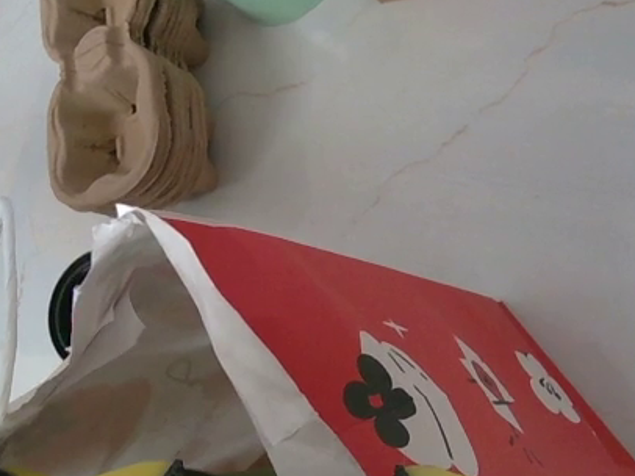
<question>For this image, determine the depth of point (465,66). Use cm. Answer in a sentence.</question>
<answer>Relative to the camera, point (465,66) sits at a depth of 37.2 cm.</answer>
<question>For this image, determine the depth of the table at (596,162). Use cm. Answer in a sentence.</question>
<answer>Relative to the camera, the table at (596,162) sits at a depth of 32.3 cm.</answer>
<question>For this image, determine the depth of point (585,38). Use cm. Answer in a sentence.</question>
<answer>Relative to the camera, point (585,38) sits at a depth of 33.9 cm.</answer>
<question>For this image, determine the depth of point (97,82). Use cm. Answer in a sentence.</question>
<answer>Relative to the camera, point (97,82) sits at a depth of 42.0 cm.</answer>
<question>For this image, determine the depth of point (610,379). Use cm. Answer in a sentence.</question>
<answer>Relative to the camera, point (610,379) sits at a depth of 29.9 cm.</answer>
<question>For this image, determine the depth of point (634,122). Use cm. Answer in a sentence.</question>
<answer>Relative to the camera, point (634,122) sits at a depth of 31.8 cm.</answer>
